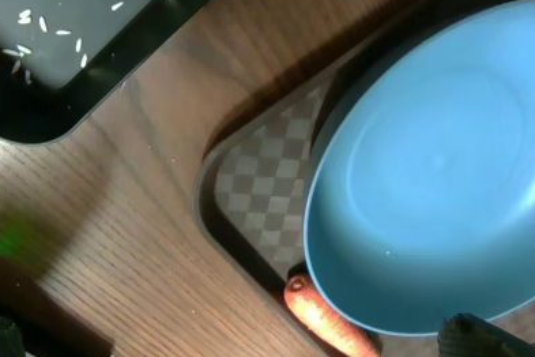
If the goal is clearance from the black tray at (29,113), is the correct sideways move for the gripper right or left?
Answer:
Right
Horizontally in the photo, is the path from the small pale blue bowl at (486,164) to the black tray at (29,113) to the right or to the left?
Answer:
Left
